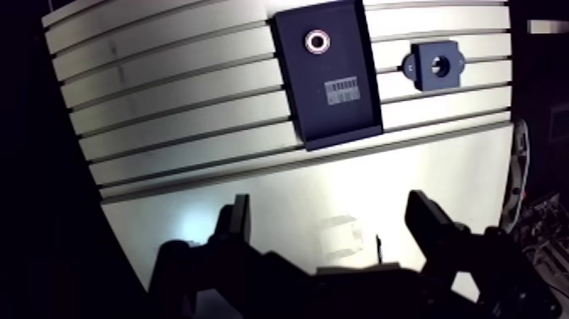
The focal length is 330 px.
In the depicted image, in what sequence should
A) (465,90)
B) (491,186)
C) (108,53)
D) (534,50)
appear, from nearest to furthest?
(108,53), (465,90), (491,186), (534,50)

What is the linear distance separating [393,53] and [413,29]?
5.3 cm

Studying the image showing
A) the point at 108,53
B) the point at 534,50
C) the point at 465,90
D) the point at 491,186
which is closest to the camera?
the point at 108,53

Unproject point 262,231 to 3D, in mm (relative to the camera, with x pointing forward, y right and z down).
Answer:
(565, -18, 120)

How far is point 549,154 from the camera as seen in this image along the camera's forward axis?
1618mm

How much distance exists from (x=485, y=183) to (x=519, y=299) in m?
0.576

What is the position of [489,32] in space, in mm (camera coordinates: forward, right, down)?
(445, 383, -229)

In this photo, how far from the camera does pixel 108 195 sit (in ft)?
1.777

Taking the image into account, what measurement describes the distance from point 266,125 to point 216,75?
0.109m

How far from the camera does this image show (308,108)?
48.4cm

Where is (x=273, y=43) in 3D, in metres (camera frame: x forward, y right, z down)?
(0.451, 0.002, -0.173)

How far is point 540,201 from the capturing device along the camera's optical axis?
1.676 metres

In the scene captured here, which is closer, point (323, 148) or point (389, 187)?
point (323, 148)

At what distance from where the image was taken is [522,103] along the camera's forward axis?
4.805 feet

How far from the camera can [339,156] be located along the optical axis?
51.8 centimetres

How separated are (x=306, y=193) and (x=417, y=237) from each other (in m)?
0.386

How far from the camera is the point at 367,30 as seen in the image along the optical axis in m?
0.422

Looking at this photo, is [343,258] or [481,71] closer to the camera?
[481,71]

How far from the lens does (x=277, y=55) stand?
1.512ft

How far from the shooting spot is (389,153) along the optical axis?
51.5 centimetres

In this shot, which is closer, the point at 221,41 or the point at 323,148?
the point at 221,41

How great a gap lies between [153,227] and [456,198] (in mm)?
576

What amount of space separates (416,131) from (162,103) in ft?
1.365
